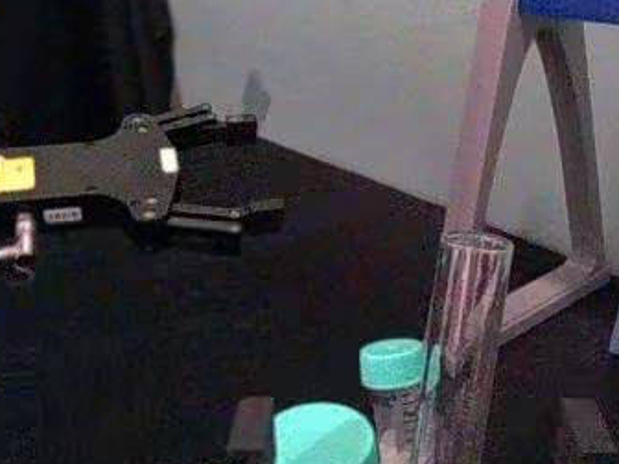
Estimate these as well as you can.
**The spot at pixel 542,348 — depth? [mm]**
about 447 millimeters

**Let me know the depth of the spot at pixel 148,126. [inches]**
about 16.8 inches

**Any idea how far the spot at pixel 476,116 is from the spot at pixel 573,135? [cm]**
about 9.2 centimeters

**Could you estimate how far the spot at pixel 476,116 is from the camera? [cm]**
about 39.1 centimeters

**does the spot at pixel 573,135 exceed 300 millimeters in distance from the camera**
yes

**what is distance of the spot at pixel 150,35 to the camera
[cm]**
about 100.5 centimeters

